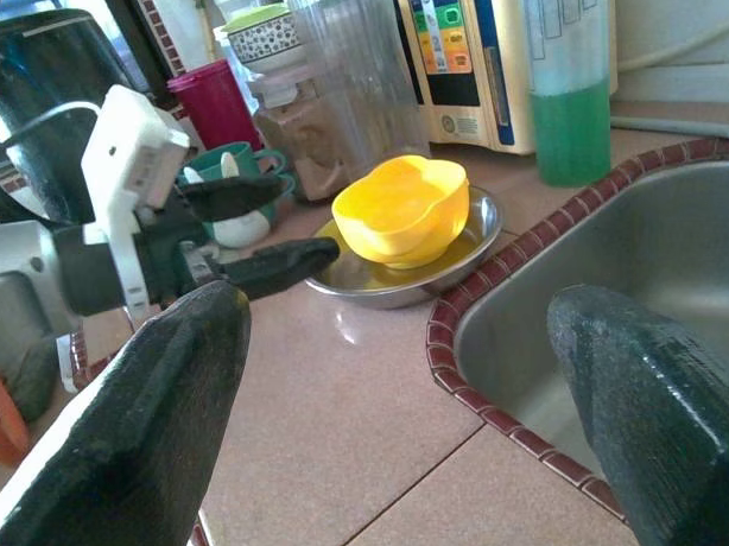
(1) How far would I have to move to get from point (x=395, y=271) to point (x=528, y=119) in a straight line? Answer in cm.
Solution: 18.8 cm.
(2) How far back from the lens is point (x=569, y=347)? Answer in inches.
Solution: 3.6 in.
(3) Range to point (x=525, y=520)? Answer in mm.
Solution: 200 mm.
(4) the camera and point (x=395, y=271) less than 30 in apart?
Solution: Yes.
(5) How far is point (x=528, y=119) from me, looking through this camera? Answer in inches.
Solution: 16.5 in.
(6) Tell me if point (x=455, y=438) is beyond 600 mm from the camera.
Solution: No.
